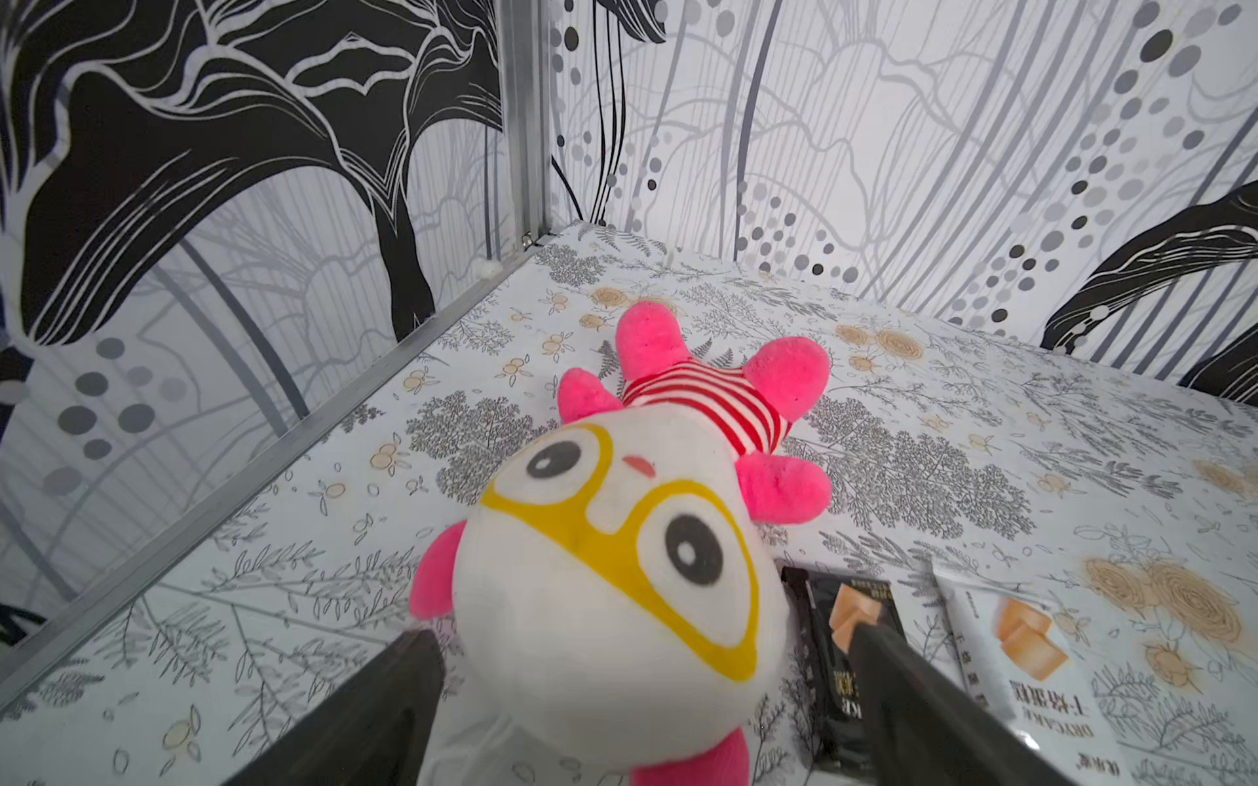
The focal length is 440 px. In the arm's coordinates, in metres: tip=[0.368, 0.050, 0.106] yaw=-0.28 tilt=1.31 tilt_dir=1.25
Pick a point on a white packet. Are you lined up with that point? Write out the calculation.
White packet: pixel (1024, 678)
Where the gripper would land if it went straight down: (617, 692)
Error right in the picture ≈ 0.187 m
Error up in the picture ≈ 0.028 m
Picture right, in the arm's axes = (cos(yaw), sin(yaw)) = (cos(-0.28), sin(-0.28)) = (0.961, -0.276)
Picture up, in the arm's axes = (-sin(yaw), cos(yaw)) = (0.276, 0.961)
Move = error right × picture right + error up × picture up = 0.187 × (0.961, -0.276) + 0.028 × (0.276, 0.961) = (0.187, -0.025) m
New position = tip + move = (0.368, 0.050) + (0.187, -0.025) = (0.555, 0.025) m
Length of the move = √(0.187² + (-0.025)²) = 0.189 m
Lined up (within 0.02 m)? 0.189 ≥ 0.02, so no
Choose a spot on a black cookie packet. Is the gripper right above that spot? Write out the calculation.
Black cookie packet: pixel (814, 587)
Where the gripper would land if it went straight down: (617, 692)
Error right in the picture ≈ 0.099 m
Error up in the picture ≈ 0.060 m
Picture right, in the arm's axes = (cos(yaw), sin(yaw)) = (cos(-0.28), sin(-0.28)) = (0.961, -0.276)
Picture up, in the arm's axes = (-sin(yaw), cos(yaw)) = (0.276, 0.961)
Move = error right × picture right + error up × picture up = 0.099 × (0.961, -0.276) + 0.060 × (0.276, 0.961) = (0.112, 0.030) m
New position = tip + move = (0.368, 0.050) + (0.112, 0.030) = (0.480, 0.080) m
Length of the move = √(0.112² + 0.030²) = 0.116 m
Lined up (within 0.02 m)? 0.116 ≥ 0.02, so no
